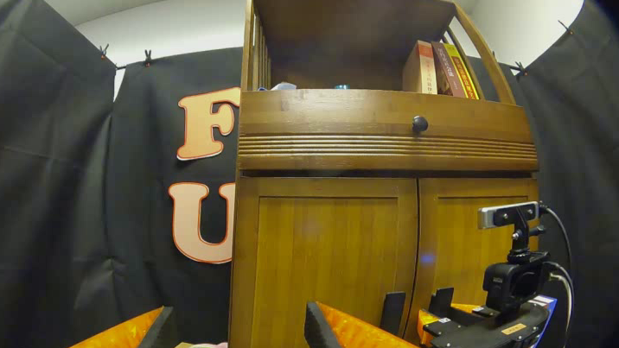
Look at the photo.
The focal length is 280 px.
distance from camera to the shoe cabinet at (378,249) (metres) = 0.408
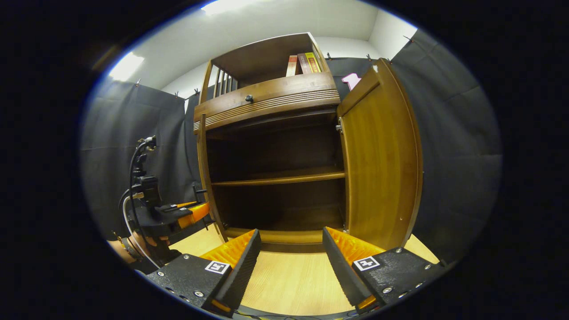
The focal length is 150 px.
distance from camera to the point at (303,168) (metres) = 0.844
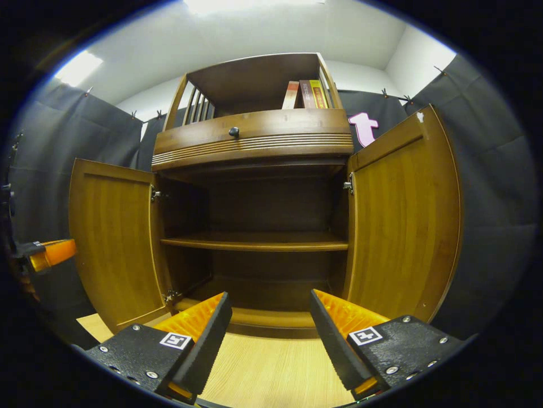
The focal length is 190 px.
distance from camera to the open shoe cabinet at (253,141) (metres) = 0.450
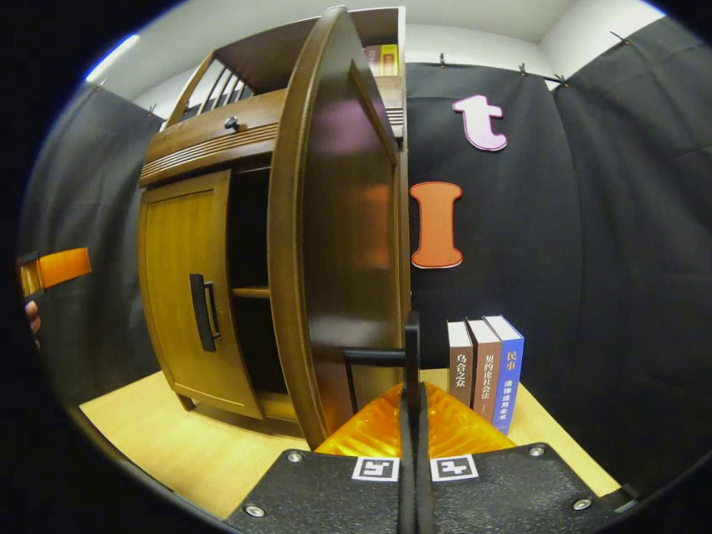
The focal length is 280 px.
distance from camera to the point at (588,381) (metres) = 0.656
